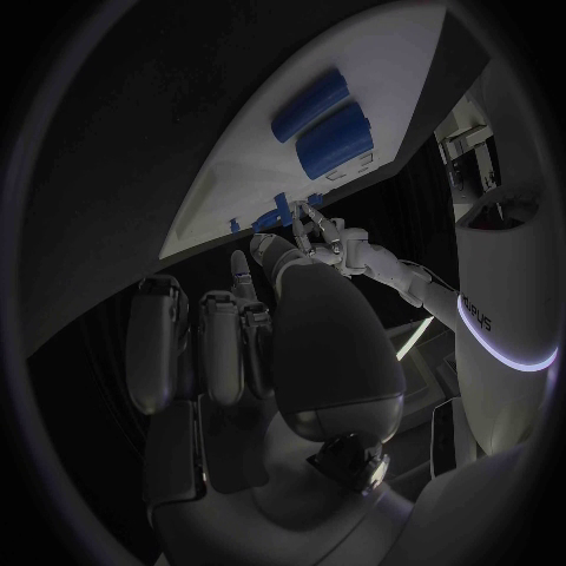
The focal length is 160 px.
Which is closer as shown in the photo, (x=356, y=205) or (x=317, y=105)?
(x=317, y=105)

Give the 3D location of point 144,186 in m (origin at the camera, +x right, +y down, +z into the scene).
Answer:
(-0.102, -0.058, 0.088)

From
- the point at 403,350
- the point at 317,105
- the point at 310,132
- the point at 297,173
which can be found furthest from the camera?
the point at 403,350

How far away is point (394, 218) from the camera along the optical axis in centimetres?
112.7

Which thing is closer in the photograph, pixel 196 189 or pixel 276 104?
pixel 276 104

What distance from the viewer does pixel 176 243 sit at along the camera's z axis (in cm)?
22.1

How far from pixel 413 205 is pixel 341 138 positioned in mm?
1588

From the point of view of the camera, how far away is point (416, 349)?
5.591 ft

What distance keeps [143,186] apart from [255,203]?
13.4 centimetres

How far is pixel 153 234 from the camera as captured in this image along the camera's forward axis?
6.34 inches

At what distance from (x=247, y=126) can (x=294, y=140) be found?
0.170ft

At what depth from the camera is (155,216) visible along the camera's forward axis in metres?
0.13

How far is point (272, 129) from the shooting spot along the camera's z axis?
0.09 metres

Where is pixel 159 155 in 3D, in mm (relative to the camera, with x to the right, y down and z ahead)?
(-77, -66, 73)

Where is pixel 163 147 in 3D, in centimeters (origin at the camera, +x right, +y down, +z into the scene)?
(-7.2, -6.7, 7.1)

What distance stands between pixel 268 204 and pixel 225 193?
0.375ft

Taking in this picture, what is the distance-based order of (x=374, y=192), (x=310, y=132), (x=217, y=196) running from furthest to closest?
(x=374, y=192), (x=217, y=196), (x=310, y=132)

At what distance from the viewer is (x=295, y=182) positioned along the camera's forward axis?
7.79 inches

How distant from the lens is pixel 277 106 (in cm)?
7.5

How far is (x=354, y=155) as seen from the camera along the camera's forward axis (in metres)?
0.10

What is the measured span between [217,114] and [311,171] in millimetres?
80

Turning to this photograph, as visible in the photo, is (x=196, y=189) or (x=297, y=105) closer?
(x=297, y=105)

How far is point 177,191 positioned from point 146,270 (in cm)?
23.4
